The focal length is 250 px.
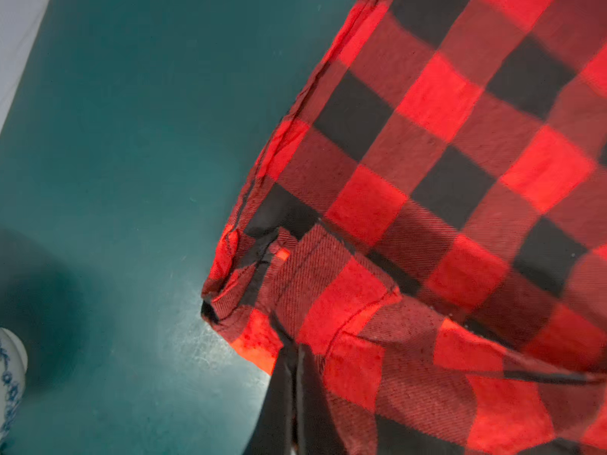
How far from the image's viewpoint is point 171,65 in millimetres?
169

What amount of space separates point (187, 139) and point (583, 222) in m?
0.272

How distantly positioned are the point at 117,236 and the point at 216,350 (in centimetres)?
10.7

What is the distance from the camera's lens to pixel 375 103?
0.560ft

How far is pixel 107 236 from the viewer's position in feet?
0.590

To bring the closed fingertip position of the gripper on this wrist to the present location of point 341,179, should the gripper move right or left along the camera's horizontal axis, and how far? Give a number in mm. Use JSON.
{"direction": "right", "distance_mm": 31}

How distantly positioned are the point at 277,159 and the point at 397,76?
94 millimetres

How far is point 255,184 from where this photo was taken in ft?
0.570

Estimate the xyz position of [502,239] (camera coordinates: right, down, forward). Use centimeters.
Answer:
(13.4, 0.8, 17.9)

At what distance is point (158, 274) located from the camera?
0.182 meters

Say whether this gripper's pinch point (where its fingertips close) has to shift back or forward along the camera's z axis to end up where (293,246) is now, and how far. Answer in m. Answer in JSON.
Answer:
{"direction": "forward", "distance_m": 0.070}

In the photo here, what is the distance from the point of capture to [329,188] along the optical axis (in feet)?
0.577

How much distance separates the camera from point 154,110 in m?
0.172

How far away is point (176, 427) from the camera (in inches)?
7.59

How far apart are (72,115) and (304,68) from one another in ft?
0.546

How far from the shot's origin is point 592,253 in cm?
18.0

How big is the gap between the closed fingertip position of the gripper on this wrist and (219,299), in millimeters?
81

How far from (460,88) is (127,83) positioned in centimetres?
22.5

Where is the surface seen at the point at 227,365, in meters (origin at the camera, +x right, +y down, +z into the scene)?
(-0.057, 0.095, 0.188)

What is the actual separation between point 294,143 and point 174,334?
157 mm

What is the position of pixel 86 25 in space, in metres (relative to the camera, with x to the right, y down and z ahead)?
(-0.150, -0.130, 0.167)

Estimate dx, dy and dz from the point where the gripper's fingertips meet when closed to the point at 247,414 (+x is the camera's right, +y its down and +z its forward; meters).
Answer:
(-0.037, 0.082, 0.097)
